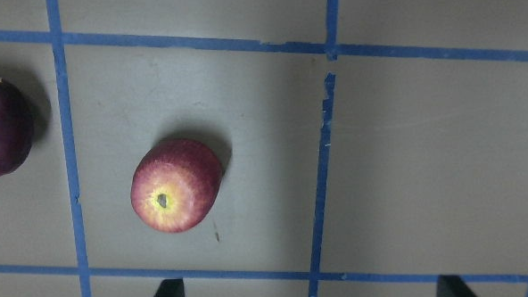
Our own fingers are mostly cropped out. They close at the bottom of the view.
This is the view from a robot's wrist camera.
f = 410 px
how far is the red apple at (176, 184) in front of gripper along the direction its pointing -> 6.9 in.
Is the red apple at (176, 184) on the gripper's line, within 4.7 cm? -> No.
